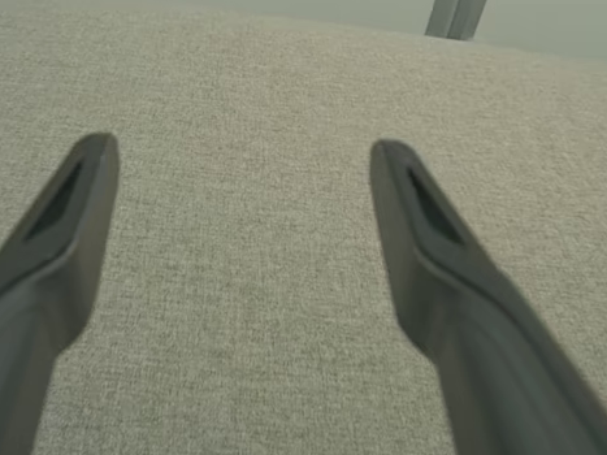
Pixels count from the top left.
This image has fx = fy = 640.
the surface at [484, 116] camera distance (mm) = 398
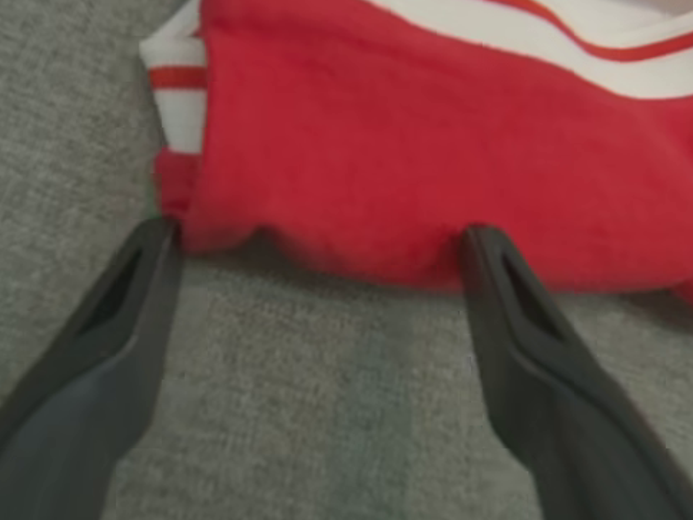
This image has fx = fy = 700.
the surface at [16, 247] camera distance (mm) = 89
